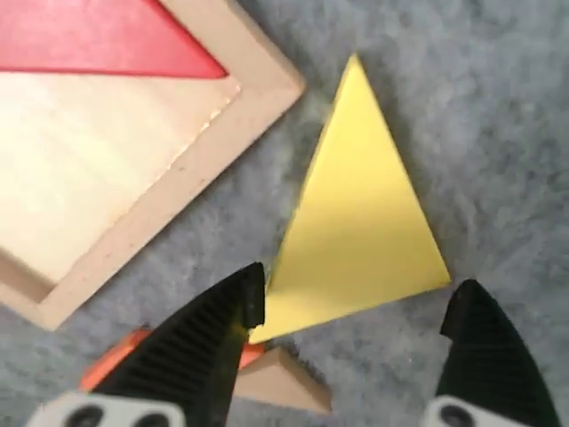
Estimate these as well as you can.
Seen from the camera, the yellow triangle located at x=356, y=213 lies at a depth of 104 mm.
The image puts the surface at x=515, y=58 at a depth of 89 mm.
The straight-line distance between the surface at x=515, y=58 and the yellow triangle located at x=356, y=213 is 50 mm.
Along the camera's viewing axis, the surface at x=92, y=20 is 83 mm out.
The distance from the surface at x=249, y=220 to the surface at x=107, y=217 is 42 mm.
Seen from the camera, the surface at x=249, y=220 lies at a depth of 116 mm.
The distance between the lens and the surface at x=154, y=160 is 107 mm.
